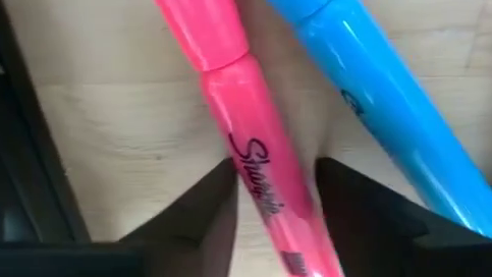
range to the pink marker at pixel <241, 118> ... 0.082 m.
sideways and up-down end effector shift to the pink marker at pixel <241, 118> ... 0.011 m to the left, then 0.026 m up.
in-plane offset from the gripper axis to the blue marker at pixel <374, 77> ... 0.019 m to the right, then 0.037 m up.
